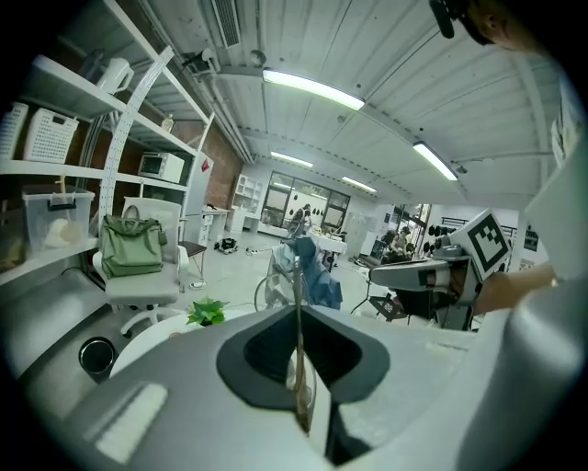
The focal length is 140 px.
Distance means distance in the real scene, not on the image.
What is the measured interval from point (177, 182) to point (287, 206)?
3277 mm

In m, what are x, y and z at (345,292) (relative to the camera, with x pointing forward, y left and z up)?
(2.248, -0.867, -0.957)

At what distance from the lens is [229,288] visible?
1476 mm

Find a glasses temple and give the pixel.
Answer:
(299, 285)

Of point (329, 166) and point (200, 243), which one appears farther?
point (329, 166)

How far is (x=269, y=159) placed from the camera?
402.7cm

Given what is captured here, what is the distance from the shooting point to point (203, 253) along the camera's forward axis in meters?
1.375

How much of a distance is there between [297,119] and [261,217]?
9.440 ft

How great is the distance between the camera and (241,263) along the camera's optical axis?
219.5 centimetres

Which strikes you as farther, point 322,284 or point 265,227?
point 265,227

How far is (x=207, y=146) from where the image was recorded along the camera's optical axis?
2184 millimetres

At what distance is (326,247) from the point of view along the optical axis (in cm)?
267.2

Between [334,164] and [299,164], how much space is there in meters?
1.070

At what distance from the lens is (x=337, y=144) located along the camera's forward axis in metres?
2.698

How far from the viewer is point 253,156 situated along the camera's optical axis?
4021 millimetres

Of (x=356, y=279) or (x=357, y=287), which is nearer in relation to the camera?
(x=357, y=287)

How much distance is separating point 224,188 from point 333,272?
3.705 metres

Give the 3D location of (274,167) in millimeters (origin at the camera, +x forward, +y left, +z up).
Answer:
(4066, 679, 2167)
